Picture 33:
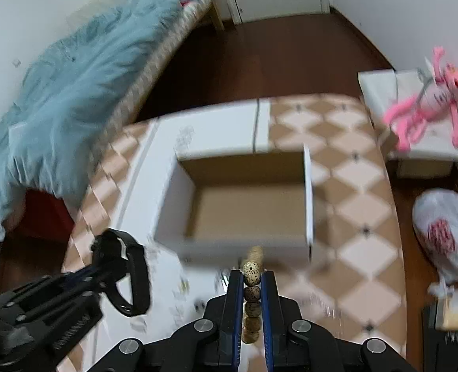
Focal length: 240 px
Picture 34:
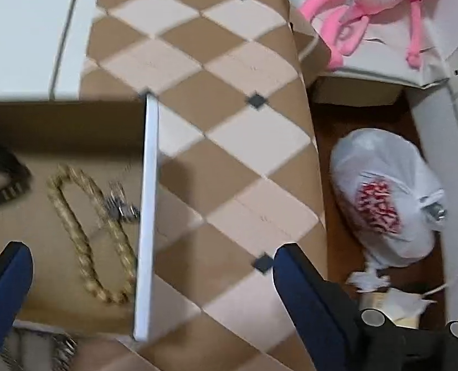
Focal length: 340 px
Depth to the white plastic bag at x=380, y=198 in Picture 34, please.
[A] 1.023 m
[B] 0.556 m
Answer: B
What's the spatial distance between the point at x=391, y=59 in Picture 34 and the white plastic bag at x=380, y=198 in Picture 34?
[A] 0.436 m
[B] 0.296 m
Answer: B
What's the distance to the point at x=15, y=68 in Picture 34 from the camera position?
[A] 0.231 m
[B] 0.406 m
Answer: A
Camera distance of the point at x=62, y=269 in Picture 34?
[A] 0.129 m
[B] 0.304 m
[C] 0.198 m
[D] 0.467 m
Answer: C
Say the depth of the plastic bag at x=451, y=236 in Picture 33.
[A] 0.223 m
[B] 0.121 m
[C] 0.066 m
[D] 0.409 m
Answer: D
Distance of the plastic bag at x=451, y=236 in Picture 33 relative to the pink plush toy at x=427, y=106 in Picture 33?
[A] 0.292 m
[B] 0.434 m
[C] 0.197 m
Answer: B
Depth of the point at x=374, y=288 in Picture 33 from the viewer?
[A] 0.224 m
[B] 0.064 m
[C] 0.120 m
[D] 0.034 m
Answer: A
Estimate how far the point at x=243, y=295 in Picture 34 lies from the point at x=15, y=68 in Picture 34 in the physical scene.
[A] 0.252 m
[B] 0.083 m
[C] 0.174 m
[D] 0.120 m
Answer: A
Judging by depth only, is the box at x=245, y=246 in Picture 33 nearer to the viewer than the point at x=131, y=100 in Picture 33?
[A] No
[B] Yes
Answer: B
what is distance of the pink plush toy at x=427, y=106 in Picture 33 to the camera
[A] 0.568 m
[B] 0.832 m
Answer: A
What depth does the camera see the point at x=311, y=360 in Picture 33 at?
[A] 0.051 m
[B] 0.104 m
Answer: A
